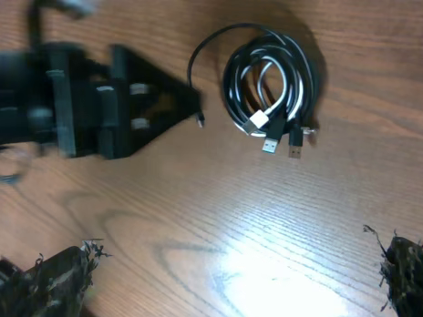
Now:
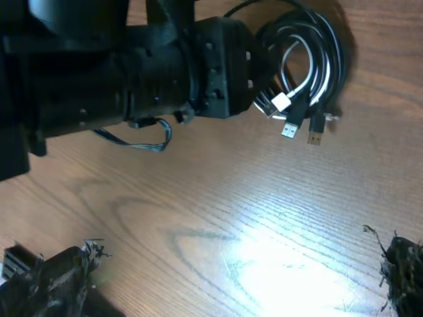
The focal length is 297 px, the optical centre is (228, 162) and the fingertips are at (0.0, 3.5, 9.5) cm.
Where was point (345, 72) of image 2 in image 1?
[318, 88]
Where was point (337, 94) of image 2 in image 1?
[313, 109]
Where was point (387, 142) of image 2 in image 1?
[365, 157]
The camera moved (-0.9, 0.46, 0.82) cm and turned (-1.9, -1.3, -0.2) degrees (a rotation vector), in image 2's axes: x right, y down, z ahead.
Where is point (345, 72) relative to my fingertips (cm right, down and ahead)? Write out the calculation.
Match in image 1: (318, 88)
Lens distortion: small, but the shift is too small to rely on once the turn is undone
Estimated depth ≈ 28.7 cm
Right of the camera = (x − centre x) × depth ÷ focal length = (345 − 228) × 28.7 ÷ 297 = 11.3 cm
Down from the camera = (y − centre y) × depth ÷ focal length = (72 − 162) × 28.7 ÷ 297 = -8.7 cm
Offset = (right, down, depth) − fingertips = (11.3, -8.7, 28.7) − (0.0, 3.5, 9.5) = (11.3, -12.2, 19.2) cm
Would the fingertips close on that exact spot? no
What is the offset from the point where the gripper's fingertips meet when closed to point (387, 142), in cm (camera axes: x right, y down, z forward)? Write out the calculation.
Match in image 1: (365, 157)
Lens distortion: small
With the camera's turn undone = (365, 157) rotated by (1.9, 1.3, 0.2) degrees = (373, 148)
Shift in x = 373 − 387 = -14 px
Pixels from centre = 373 − 228 = 145 px
Depth = (focal length × move right − pixels from centre × move ahead) ÷ shift = (297 × (-0.9) − 145 × 0.82) ÷ (-14) = (-267.3 − 118.9) ÷ (-14) = -386.2 ÷ (-14) = 27.6 cm
Right of the camera = (x − centre x) × depth ÷ focal length = (387 − 228) × 27.6 ÷ 297 = 14.8 cm
Down from the camera = (y − centre y) × depth ÷ focal length = (142 − 162) × 27.6 ÷ 297 = -1.9 cm
Offset = (right, down, depth) − fingertips = (14.8, -1.9, 27.6) − (0.0, 3.5, 9.5) = (14.8, -5.4, 18.1) cm
Would the fingertips close on that exact spot? no
